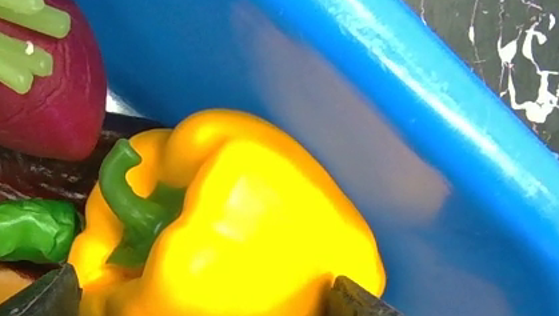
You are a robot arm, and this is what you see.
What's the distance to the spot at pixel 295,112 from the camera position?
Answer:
13 centimeters.
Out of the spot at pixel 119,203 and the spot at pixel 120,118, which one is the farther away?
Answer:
The spot at pixel 120,118.
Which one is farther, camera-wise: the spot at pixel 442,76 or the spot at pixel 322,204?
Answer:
The spot at pixel 322,204.
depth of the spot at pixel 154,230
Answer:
14 centimeters.
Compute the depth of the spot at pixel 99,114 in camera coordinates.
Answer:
15 centimeters.
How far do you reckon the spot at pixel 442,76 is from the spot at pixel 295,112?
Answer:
3 centimeters.
